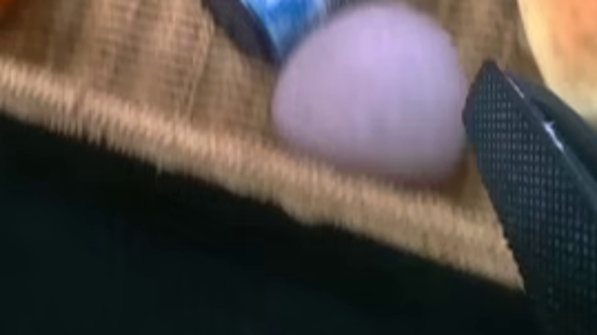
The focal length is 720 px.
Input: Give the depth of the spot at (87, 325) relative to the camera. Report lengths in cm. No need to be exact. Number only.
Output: 27
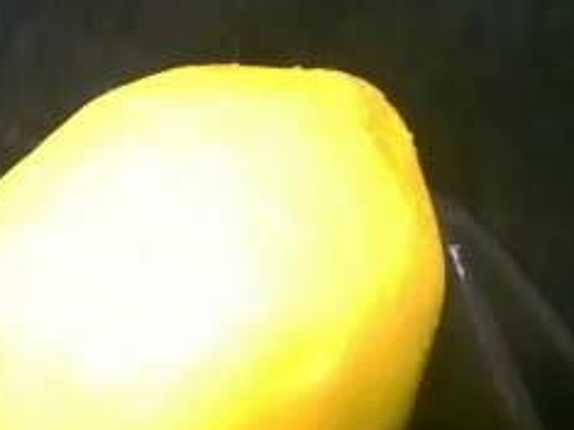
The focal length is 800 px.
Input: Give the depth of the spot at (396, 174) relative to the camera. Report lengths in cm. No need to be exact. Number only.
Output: 10
